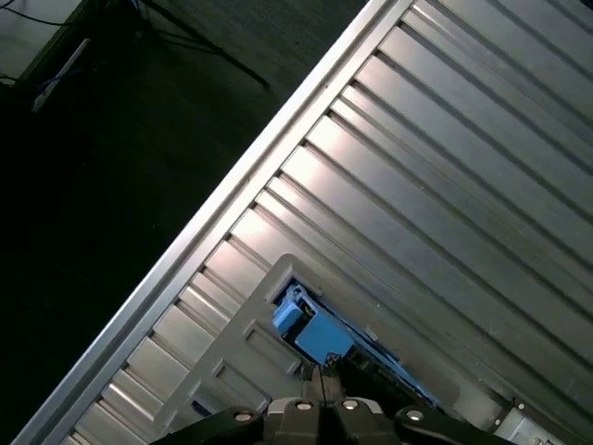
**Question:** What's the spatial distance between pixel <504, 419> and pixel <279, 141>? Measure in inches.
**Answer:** 13.5 in

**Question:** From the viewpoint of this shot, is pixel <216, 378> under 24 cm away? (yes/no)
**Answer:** no

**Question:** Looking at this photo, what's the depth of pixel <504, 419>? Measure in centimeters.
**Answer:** 34.3 cm

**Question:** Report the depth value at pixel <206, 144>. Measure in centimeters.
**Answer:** 114.4 cm

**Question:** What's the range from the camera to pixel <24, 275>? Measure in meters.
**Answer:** 1.128 m

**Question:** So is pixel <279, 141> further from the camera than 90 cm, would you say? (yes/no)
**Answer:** no

